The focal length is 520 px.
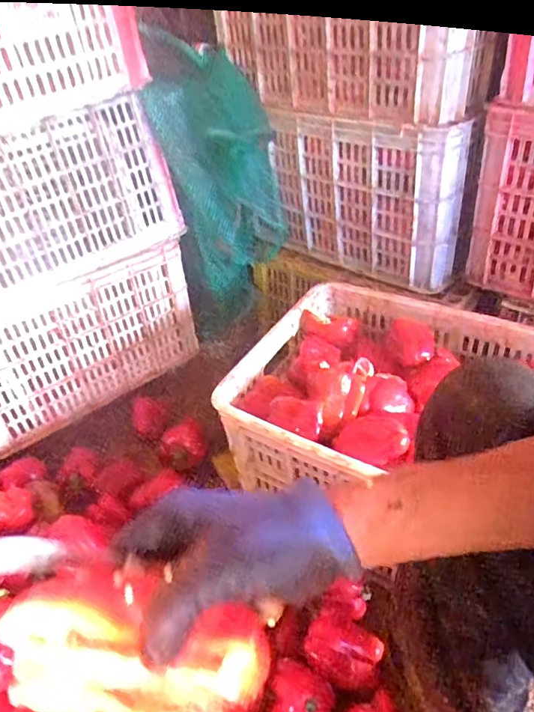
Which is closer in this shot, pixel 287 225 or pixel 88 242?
pixel 88 242

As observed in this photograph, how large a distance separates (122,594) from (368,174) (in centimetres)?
83.5

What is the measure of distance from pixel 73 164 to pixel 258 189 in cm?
34.7

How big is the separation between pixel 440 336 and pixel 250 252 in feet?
1.55

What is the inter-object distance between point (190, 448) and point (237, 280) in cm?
40.6

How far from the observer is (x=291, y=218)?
3.689 ft

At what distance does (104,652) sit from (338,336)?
0.70 meters

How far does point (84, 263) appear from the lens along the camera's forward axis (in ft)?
3.31

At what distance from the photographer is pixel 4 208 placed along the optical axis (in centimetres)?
87.9

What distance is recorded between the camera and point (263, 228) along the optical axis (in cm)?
114.9

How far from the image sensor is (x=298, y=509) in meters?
0.29

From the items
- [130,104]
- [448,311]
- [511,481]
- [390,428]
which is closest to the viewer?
[511,481]

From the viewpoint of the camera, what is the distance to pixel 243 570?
263mm

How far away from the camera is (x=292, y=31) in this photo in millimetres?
883

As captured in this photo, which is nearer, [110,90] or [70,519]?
[70,519]

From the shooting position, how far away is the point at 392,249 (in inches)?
38.32

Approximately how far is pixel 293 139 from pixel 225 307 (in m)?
0.44

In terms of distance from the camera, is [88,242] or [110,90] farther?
[88,242]

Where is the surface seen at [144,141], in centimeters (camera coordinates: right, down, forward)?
(-23.4, -40.9, 100.2)

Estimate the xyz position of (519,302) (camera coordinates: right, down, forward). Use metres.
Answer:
(0.423, -0.090, 0.877)

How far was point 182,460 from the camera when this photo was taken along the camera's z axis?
1013mm

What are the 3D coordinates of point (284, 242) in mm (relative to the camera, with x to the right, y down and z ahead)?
(40, -254, 1171)

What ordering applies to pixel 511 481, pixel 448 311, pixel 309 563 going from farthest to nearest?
pixel 448 311, pixel 511 481, pixel 309 563
